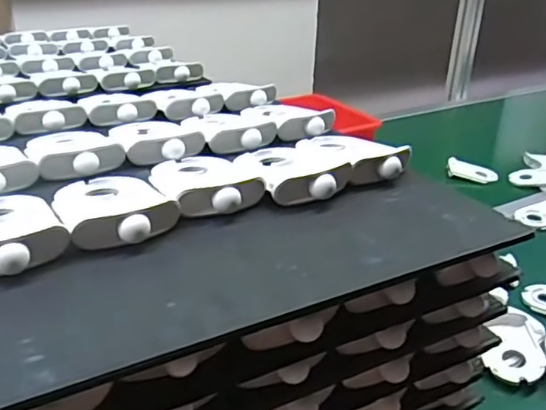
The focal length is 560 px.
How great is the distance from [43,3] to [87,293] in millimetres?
1267

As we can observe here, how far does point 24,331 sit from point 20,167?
0.477 feet

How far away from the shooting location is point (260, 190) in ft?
1.119

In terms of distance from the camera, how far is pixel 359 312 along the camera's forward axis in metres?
0.300

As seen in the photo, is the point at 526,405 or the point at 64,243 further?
the point at 526,405

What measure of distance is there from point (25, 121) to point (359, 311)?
0.301 meters

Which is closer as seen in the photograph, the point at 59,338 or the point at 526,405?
the point at 59,338

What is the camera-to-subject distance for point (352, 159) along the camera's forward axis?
365mm

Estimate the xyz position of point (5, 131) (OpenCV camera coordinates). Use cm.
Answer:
(-20.6, -5.7, 42.6)

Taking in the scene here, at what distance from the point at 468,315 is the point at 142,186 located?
21.0 centimetres

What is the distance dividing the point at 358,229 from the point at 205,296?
0.105 m

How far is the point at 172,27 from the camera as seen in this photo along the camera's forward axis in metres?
1.449

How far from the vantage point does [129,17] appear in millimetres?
1411

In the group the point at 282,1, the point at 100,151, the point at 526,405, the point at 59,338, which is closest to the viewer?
the point at 59,338

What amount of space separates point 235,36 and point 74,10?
41.1cm

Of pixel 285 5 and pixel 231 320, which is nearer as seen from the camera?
pixel 231 320

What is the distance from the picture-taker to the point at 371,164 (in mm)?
380

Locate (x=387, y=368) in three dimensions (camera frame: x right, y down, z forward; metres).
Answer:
(0.065, 0.092, 0.325)

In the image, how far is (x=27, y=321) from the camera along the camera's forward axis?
0.787ft

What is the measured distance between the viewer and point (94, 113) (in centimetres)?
46.0

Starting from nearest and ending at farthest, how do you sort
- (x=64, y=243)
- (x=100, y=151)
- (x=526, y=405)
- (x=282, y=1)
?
(x=64, y=243), (x=100, y=151), (x=526, y=405), (x=282, y=1)

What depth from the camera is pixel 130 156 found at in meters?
0.388

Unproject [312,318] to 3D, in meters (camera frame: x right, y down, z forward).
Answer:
(0.019, 0.054, 0.271)
